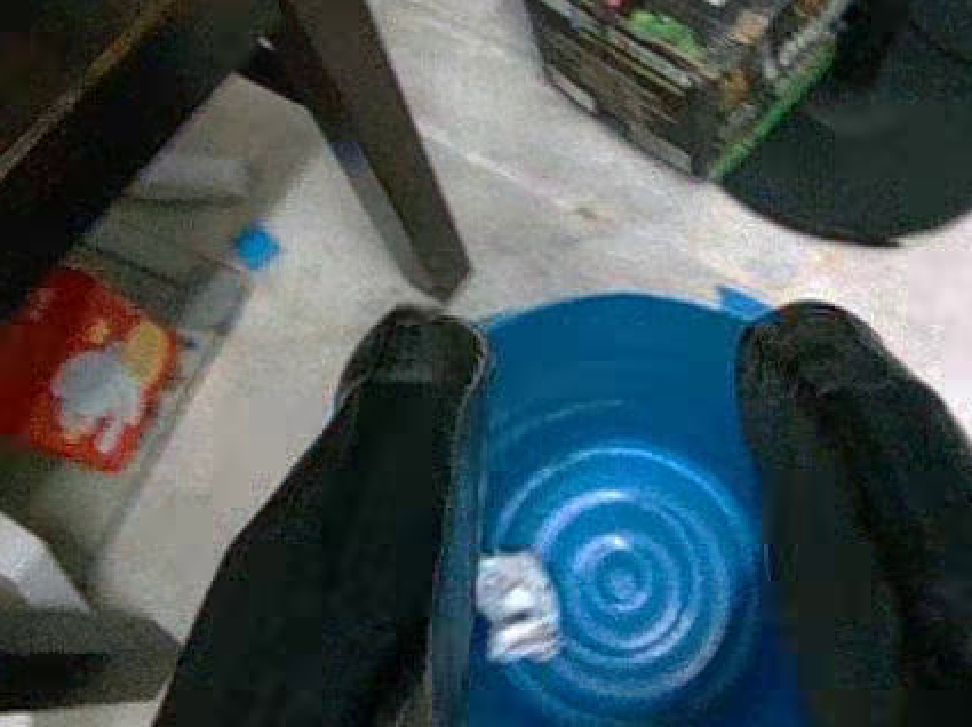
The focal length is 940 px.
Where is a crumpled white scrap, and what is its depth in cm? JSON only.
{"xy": [515, 602], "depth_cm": 61.7}
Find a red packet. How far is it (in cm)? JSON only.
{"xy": [60, 385], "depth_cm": 58.9}
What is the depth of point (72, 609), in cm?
57.0
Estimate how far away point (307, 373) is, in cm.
71.7
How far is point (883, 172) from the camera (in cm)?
71.5
